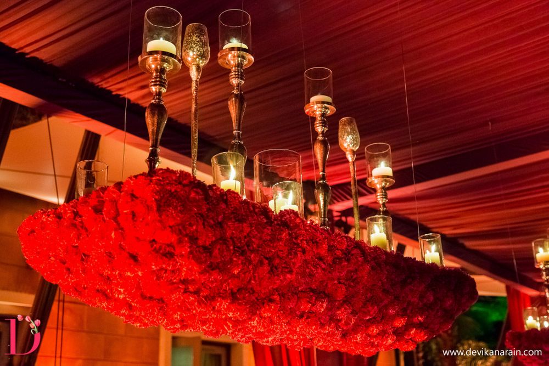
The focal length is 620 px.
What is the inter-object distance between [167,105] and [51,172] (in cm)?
212

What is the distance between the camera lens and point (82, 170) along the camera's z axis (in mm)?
2297

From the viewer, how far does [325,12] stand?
3207mm

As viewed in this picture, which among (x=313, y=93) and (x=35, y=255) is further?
(x=313, y=93)

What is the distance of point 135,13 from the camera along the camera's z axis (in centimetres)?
320

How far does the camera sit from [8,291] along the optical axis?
5141 millimetres

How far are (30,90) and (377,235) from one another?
2139 mm

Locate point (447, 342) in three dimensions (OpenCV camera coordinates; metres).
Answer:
(3.09, 2.85, 11.02)

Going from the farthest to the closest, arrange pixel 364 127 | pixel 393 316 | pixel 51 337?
1. pixel 51 337
2. pixel 364 127
3. pixel 393 316

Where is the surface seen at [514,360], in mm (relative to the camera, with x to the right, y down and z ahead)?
(3876, 2870, 9930)

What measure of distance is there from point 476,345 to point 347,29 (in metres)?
9.19

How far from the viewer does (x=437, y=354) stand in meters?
10.8

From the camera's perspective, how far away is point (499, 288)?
1160cm

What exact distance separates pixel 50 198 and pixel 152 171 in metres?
4.41

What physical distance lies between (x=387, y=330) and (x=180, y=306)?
108 cm

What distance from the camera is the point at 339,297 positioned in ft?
7.52

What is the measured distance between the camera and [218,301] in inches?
74.4

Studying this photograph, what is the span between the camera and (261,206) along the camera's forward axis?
6.42 ft

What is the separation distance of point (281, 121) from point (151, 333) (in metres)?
3.08

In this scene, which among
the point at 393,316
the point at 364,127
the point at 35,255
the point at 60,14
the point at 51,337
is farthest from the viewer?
the point at 51,337

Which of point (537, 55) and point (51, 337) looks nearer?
point (537, 55)

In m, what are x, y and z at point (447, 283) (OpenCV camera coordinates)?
(0.78, 0.45, 2.76)

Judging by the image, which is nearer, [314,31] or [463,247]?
[314,31]
